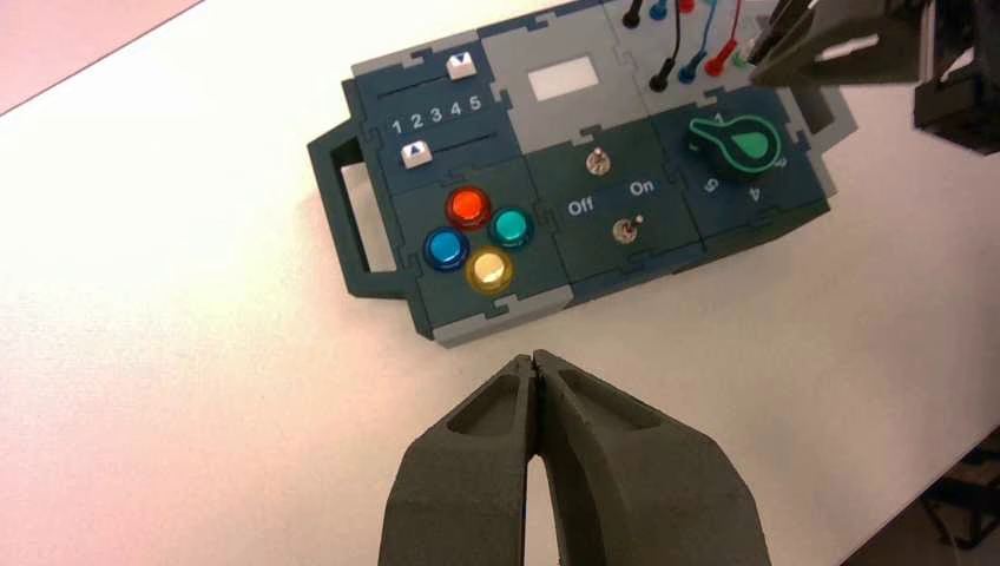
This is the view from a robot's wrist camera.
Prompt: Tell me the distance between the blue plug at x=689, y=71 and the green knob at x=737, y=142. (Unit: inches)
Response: 2.6 in

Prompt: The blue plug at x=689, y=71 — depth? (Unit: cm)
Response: 36.9 cm

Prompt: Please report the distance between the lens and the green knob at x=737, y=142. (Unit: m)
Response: 0.346 m

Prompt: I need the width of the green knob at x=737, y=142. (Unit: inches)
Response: 2.2 in

